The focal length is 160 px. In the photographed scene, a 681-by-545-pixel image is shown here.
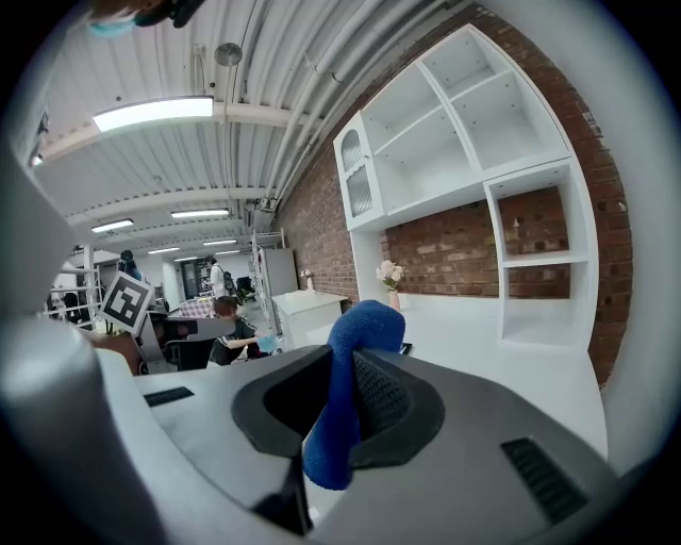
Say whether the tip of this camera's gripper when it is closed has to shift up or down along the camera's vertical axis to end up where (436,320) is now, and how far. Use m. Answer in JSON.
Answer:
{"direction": "down", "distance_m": 0.193}

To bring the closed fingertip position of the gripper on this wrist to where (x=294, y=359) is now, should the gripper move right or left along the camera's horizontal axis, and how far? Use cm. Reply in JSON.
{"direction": "left", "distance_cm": 1.8}

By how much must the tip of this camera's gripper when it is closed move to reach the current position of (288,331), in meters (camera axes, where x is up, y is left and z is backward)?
(-0.653, 0.566, -1.548)

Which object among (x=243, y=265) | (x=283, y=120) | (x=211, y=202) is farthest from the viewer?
(x=243, y=265)

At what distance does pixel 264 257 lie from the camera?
256.0cm

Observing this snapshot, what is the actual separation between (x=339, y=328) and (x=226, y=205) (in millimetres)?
4338

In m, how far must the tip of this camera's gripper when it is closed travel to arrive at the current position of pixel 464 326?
0.690

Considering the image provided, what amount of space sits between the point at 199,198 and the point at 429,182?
3719 mm

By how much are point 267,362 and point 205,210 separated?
3961 millimetres

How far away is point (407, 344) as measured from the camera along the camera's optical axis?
506mm

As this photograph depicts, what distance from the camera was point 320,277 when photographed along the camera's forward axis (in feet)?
6.967

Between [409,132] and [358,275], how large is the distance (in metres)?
0.764

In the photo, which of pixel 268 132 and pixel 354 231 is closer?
pixel 354 231

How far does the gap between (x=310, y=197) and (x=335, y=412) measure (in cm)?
229.9

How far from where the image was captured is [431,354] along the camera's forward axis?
434mm

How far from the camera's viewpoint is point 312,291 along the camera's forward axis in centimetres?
220.4

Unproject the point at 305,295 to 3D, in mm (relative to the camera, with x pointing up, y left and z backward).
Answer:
(-353, 441, -1970)

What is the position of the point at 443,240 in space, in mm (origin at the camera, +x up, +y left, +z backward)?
(144, -544, -777)

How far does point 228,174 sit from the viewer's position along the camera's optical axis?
2.150 m

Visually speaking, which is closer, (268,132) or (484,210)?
(484,210)

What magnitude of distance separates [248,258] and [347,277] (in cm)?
423.6

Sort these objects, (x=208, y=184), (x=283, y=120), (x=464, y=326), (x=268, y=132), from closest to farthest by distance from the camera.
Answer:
(x=464, y=326) → (x=283, y=120) → (x=268, y=132) → (x=208, y=184)

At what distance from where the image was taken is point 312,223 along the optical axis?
212.9cm

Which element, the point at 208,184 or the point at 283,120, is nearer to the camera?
the point at 283,120

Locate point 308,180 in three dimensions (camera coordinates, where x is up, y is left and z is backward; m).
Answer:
(1.220, 0.469, -2.098)

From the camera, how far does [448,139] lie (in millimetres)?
555

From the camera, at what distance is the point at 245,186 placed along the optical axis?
282.8 centimetres
